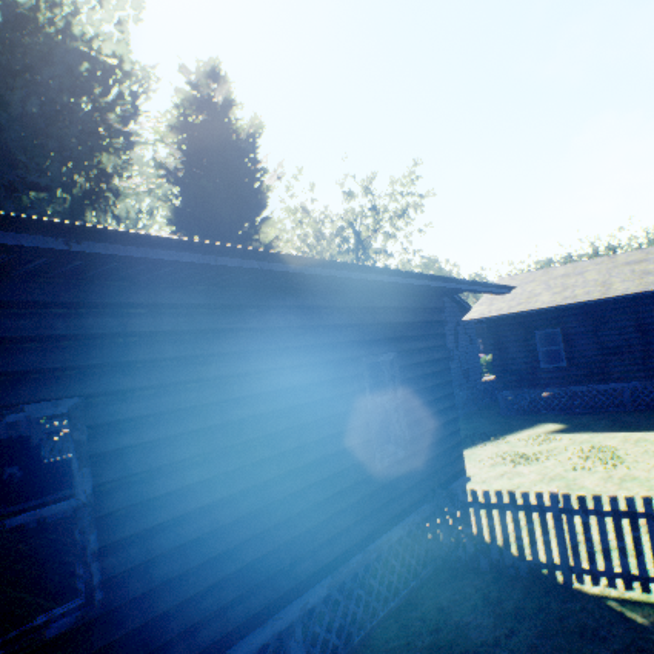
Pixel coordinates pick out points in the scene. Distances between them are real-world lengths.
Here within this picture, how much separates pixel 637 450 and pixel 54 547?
45.8 feet

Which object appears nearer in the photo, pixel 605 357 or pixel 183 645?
pixel 183 645

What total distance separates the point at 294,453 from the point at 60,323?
9.50ft

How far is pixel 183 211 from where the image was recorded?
57.4 feet

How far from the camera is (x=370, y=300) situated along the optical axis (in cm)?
750

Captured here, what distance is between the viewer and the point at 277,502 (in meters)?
5.36

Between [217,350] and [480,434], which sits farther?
[480,434]

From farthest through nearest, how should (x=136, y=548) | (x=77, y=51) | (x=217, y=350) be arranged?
(x=77, y=51) > (x=217, y=350) > (x=136, y=548)

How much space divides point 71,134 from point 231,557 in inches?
703

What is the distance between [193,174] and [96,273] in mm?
15227

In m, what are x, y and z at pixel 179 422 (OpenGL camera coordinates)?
(-1.34, -0.86, -4.53)

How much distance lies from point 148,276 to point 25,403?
133 centimetres

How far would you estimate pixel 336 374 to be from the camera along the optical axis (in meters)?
6.54

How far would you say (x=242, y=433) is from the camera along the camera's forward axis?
16.8 ft

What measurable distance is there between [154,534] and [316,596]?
86.8 inches

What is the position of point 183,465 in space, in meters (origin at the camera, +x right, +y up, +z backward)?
(-1.29, -1.25, -4.51)

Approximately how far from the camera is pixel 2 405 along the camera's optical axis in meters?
3.45

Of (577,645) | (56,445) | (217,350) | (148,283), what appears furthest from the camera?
(56,445)

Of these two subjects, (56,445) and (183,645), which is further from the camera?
(56,445)

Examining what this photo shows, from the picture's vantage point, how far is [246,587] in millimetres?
4873

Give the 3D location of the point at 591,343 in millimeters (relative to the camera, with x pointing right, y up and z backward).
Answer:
(10824, -678, -19802)

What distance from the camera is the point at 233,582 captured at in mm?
4753

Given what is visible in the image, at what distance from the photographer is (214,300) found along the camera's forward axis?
507 cm
